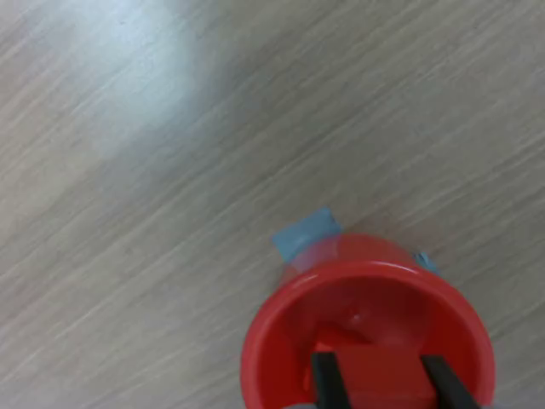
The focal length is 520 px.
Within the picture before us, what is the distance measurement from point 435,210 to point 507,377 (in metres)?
0.097

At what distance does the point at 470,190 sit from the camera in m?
0.256

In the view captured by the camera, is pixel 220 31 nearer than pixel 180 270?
Yes

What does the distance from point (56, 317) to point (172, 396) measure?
3.02 inches

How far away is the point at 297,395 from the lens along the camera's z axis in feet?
0.789

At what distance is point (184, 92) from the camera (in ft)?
0.841

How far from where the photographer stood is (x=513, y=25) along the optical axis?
0.239 meters

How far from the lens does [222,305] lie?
0.278 m

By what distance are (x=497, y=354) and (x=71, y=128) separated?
246 millimetres

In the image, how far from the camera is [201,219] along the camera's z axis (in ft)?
0.882

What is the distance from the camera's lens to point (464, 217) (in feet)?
0.848

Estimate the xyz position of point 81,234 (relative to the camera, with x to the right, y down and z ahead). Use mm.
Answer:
(-100, 15, 275)

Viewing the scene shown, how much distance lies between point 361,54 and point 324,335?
0.452 ft

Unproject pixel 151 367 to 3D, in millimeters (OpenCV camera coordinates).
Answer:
(-66, 89, 288)

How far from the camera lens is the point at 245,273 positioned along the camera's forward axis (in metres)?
0.273

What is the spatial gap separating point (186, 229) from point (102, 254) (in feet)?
0.154

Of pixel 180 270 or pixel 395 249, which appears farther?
pixel 180 270

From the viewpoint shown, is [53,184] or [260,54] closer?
[260,54]

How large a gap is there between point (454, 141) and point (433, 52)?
4.3cm

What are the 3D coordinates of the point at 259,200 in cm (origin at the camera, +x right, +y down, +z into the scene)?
(-0.6, -0.3, 26.5)

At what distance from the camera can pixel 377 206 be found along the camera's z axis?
0.261 m
